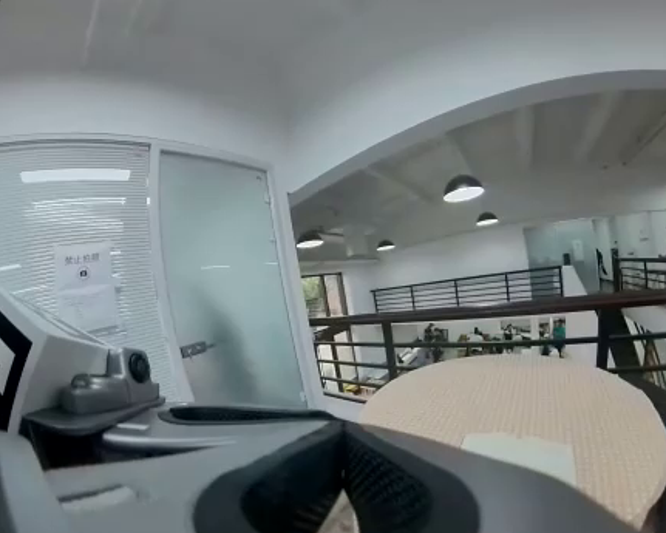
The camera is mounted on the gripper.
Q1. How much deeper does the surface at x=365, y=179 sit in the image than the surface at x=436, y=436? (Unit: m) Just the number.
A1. 4.81

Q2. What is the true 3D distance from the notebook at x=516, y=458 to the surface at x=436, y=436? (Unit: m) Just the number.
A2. 0.23

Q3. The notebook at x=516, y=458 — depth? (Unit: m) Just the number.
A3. 0.34

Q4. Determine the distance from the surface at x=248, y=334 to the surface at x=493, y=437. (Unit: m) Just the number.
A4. 1.63

